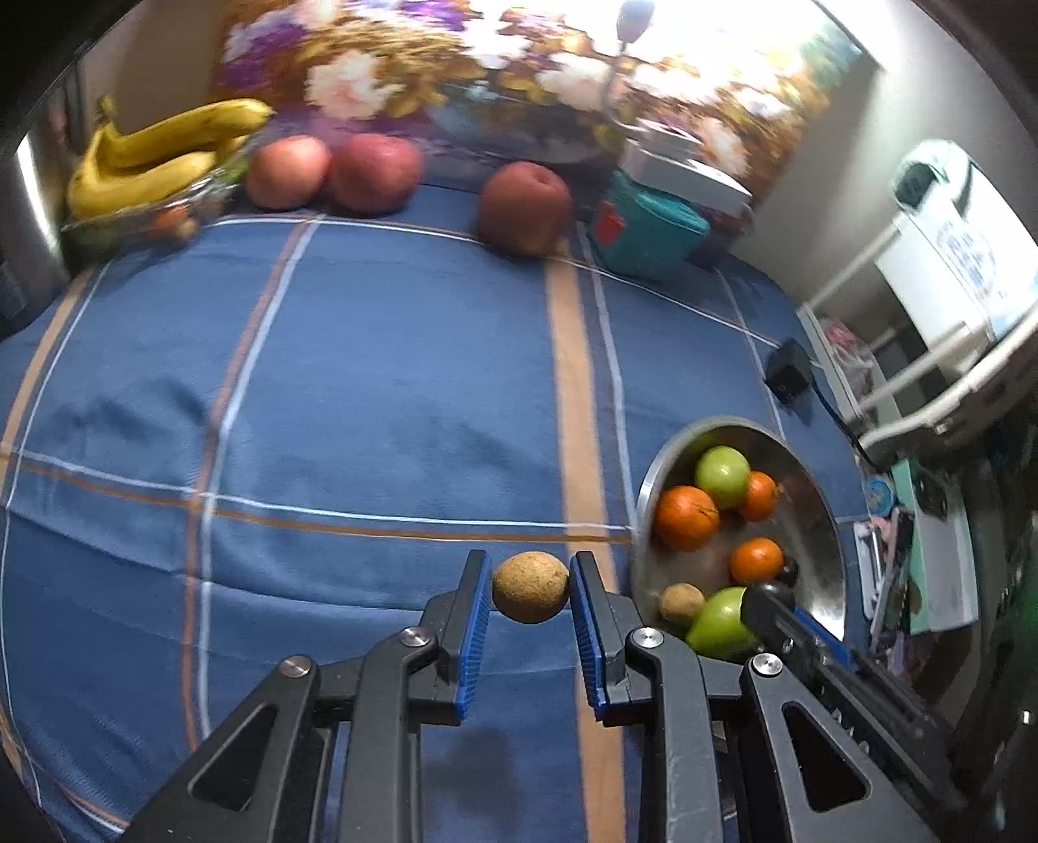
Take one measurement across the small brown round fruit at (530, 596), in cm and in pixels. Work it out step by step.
Physical span ≈ 2.3 cm
Endpoints: (530, 551), (530, 624)
Span in the image = 624 − 551 = 73 px
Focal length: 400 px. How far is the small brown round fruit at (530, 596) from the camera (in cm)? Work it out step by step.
Distance = focal length × physical span ÷ span in the image = 400 × 2.3 ÷ 73 = 12.6 cm
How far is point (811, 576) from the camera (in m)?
0.264
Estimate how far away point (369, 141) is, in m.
0.221
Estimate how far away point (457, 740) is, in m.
0.153
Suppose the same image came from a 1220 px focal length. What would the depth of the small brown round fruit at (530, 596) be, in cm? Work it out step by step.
Distance = focal length × physical span ÷ span in the image = 1220 × 2.3 ÷ 73 = 38.4 cm
